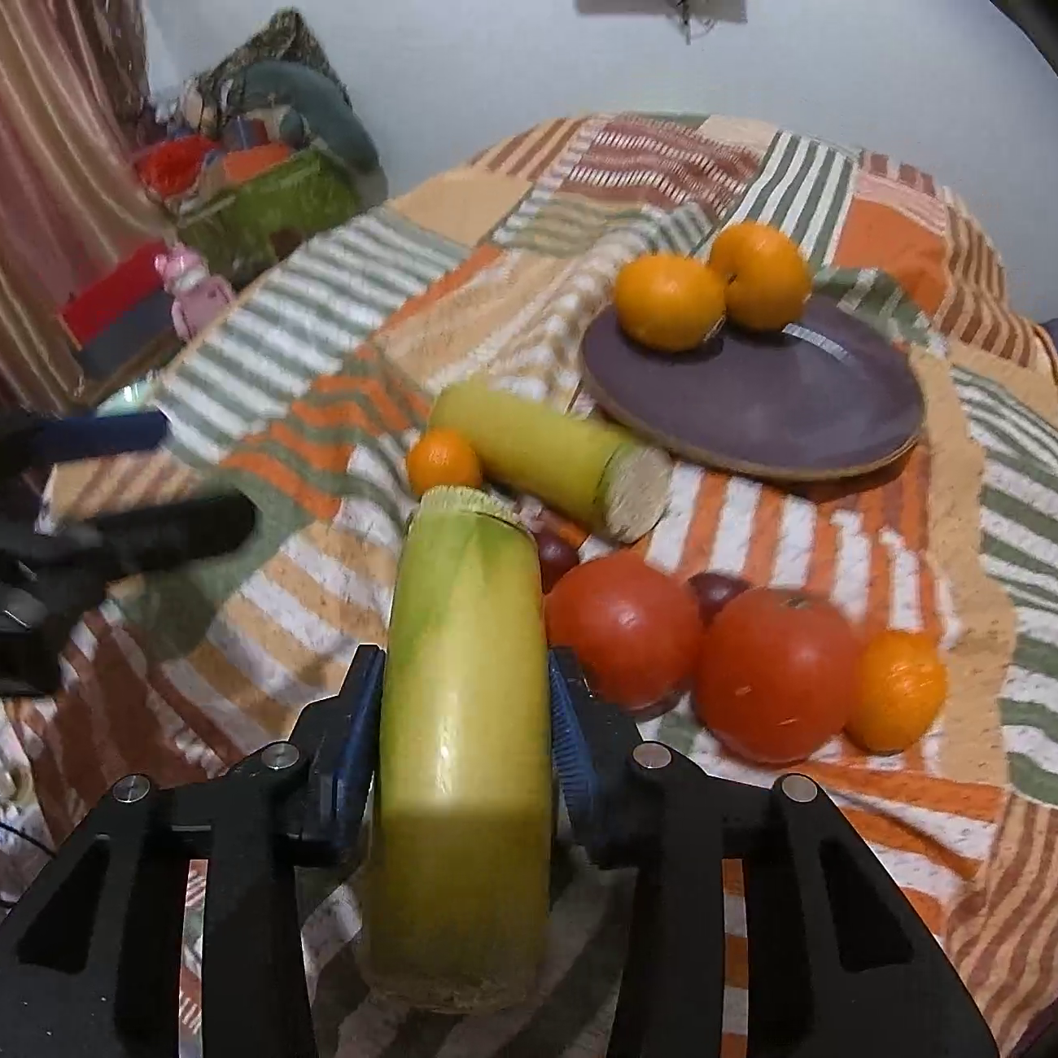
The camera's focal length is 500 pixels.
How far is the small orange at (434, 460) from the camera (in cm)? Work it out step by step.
Real size ≈ 3.0 cm
Endpoints: (405, 466), (476, 454)
Size in pixels = √((476 − 405)² + (466 − 454)²) = 72 px
Depth = focal length × real size ÷ size in pixels = 500 × 3.0 ÷ 72 = 20.8 cm
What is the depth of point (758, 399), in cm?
20.9
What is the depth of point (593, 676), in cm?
12.4
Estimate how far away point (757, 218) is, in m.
0.332
